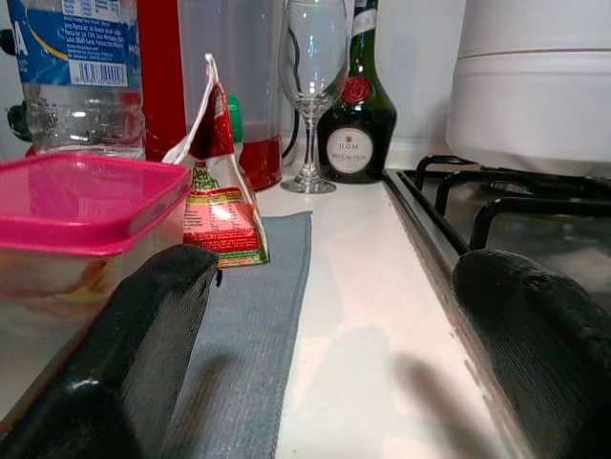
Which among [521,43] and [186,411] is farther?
[521,43]

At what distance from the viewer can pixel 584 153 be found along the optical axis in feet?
0.99

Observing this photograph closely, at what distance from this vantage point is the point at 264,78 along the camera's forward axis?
1.313 feet

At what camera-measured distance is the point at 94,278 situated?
0.11 metres

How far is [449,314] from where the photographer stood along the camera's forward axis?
185mm

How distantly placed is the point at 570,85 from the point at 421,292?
0.727ft

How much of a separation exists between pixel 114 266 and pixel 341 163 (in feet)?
1.23

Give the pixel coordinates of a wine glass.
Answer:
(314, 76)

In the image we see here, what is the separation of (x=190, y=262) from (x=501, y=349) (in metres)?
0.07

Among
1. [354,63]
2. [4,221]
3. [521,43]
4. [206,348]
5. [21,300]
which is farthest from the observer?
[354,63]

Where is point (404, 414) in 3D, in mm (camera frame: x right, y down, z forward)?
(33, 62, 125)

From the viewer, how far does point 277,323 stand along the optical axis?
0.17 meters

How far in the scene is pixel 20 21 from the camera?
0.19m

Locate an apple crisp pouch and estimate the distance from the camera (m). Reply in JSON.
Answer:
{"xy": [217, 190], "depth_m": 0.226}

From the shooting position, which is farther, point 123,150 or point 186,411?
point 123,150

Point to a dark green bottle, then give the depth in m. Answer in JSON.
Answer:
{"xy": [350, 105], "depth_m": 0.445}

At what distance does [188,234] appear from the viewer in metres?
0.22

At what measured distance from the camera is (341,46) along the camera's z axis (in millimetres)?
405

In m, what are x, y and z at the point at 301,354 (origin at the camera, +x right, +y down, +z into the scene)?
(-0.001, 0.051, 0.153)

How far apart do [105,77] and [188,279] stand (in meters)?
0.18
